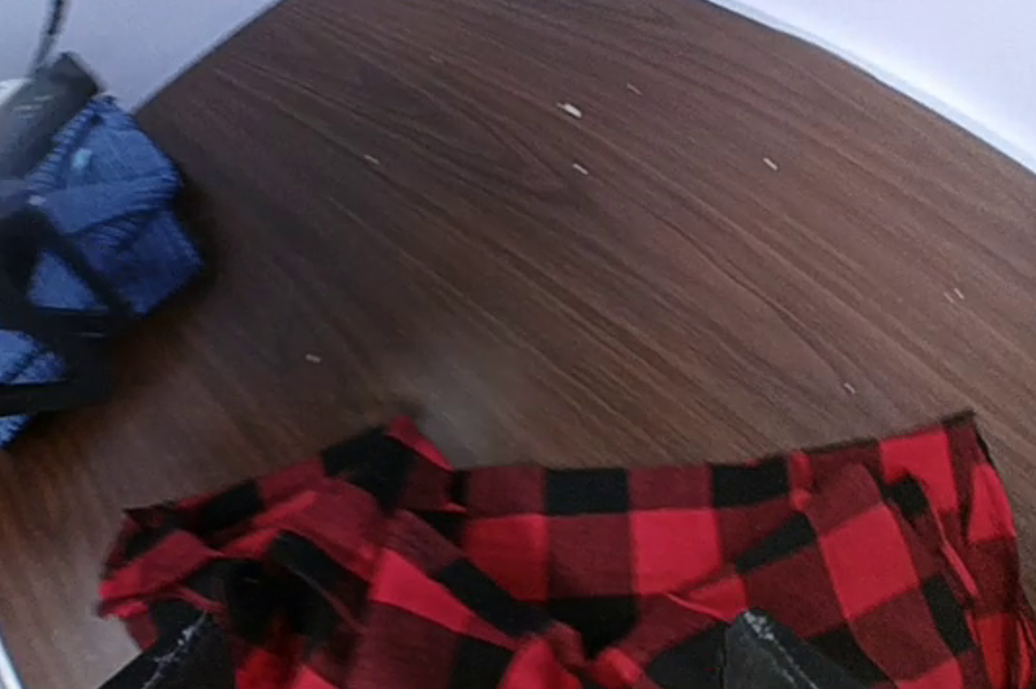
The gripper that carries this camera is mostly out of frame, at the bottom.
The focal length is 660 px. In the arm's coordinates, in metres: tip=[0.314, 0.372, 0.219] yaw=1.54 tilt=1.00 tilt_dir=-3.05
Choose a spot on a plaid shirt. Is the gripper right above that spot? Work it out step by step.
Plaid shirt: pixel (438, 620)
Where the gripper would land: (557, 672)
Offset right in the image ≈ -0.042 m
Offset up in the image ≈ 0.021 m
Image right, in the arm's axes = (cos(yaw), sin(yaw)) = (cos(1.54), sin(1.54)) = (0.031, 1.000)
Image up, in the arm's axes = (-sin(yaw), cos(yaw)) = (-1.000, 0.031)
Move = offset right · image right + offset up · image up = -0.042 · (0.031, 1.000) + 0.021 · (-1.000, 0.031) = (-0.022, -0.041) m
New position = tip + move = (0.314, 0.372) + (-0.022, -0.041) = (0.292, 0.331) m
Distance to move = √((-0.022)² + (-0.041)²) = 0.047 m
Lined up (within 0.02 m)? 0.047 ≥ 0.02, so no
